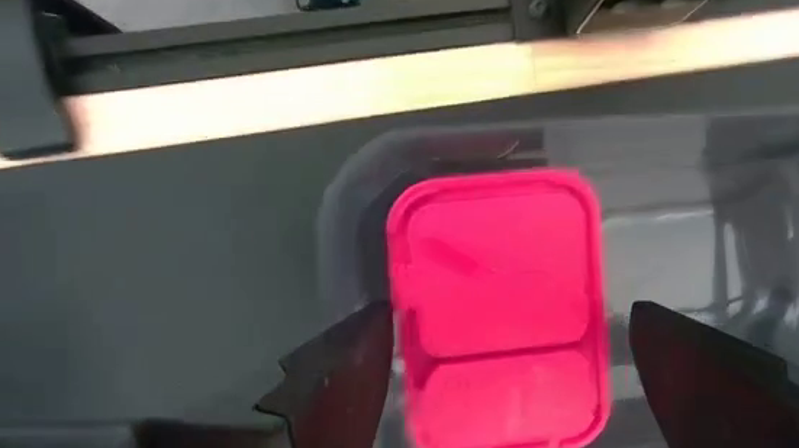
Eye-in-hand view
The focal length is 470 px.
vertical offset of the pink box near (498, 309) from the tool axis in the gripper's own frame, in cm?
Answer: Up 0.2 centimetres
